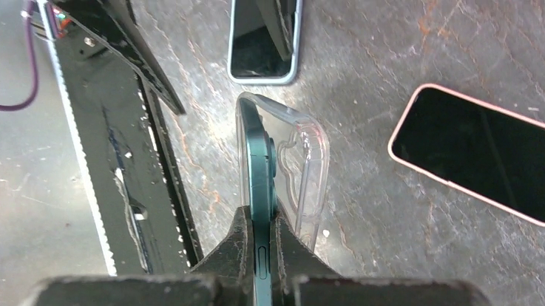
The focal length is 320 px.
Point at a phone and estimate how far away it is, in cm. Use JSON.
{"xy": [505, 158], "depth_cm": 26.8}
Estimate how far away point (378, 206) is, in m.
0.31
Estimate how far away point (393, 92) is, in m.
0.30
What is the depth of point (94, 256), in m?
0.44
